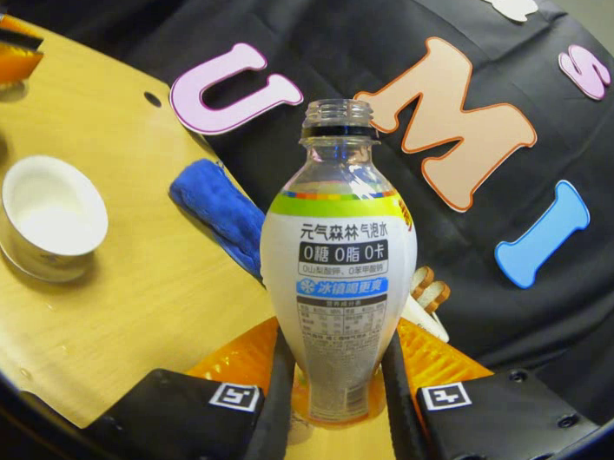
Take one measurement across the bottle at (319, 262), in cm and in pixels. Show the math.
True size ≈ 5.2 cm
Opposite edges: (260, 262), (415, 262)
Apparent size = 415 − 260 = 155 px
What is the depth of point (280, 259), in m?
0.084
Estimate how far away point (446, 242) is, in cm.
59.9
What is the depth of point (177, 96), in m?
0.603
